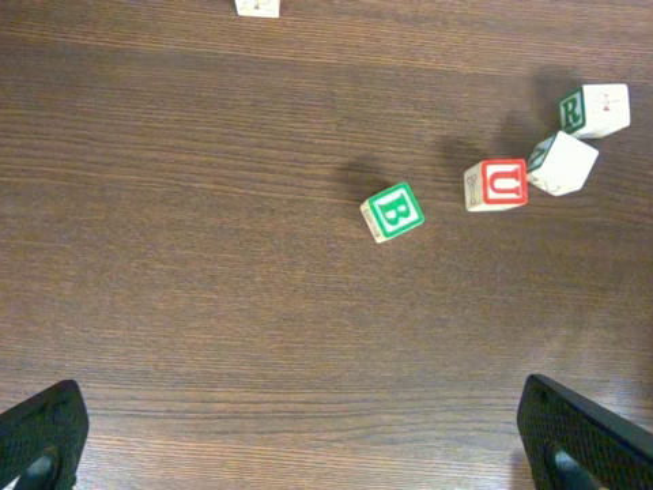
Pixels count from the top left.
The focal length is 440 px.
Tell me the gap between the fingertips and the pale block at pixel column 563, row 158.
A) 0.103 m B) 0.062 m C) 0.284 m D) 0.171 m
C) 0.284 m

